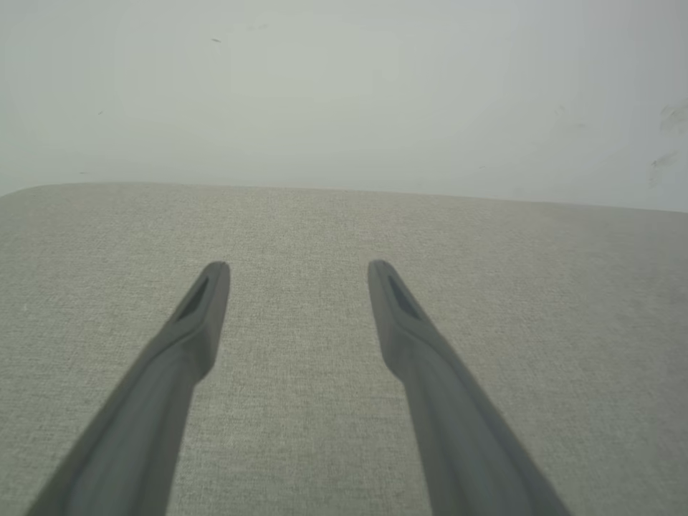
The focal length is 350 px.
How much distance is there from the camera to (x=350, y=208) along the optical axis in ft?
1.419

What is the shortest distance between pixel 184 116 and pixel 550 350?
0.618 m

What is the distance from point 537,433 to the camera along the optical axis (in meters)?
0.219

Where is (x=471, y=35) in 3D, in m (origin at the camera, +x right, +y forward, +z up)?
(0.203, 0.559, 0.355)

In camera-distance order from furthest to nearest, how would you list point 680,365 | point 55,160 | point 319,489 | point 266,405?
point 55,160
point 680,365
point 266,405
point 319,489

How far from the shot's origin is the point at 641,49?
597mm

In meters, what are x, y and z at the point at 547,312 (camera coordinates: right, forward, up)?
(0.164, 0.300, -0.044)

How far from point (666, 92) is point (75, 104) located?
3.443 feet

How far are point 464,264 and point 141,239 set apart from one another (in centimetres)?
31.3

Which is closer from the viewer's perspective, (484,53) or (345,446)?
(345,446)

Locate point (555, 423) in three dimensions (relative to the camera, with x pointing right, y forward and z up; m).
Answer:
(0.128, 0.225, -0.101)

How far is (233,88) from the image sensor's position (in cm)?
56.6

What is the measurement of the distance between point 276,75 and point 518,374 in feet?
1.785

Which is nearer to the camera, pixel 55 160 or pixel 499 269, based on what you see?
pixel 499 269

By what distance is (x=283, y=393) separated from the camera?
0.216m

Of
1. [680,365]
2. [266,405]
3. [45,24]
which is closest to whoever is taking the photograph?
[266,405]

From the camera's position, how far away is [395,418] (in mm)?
215

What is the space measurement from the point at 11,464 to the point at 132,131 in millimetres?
584

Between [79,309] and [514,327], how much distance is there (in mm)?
330

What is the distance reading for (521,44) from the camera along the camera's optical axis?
57.5 cm

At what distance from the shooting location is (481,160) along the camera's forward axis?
68.7cm

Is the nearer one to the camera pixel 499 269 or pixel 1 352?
pixel 1 352

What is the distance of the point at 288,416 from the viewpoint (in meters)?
0.206
